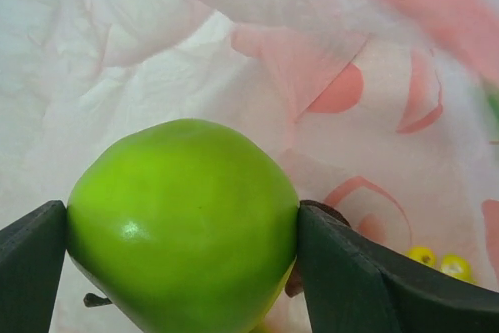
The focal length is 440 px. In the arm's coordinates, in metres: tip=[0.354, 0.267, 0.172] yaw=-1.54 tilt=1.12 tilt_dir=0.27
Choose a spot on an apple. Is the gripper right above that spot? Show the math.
Apple: at (182, 256)
Spot straight below the gripper: (181, 213)
Error right in the image ≈ 0.015 m
Error up in the image ≈ -0.013 m
Image right, in the arm's axes = (cos(yaw), sin(yaw)) = (cos(-1.54), sin(-1.54)) = (0.031, -1.000)
Image up, in the arm's axes = (-sin(yaw), cos(yaw)) = (1.000, 0.031)
Move = error right × image right + error up × image up = 0.015 × (0.031, -1.000) + (-0.013) × (1.000, 0.031) = (-0.013, -0.015) m
Target = tip + move = (0.354, 0.267) + (-0.013, -0.015) = (0.341, 0.252) m
Distance to move = √((-0.013)² + (-0.015)²) = 0.01985 m
Lined up (within 0.02 m)? 0.01985 < 0.02, so yes
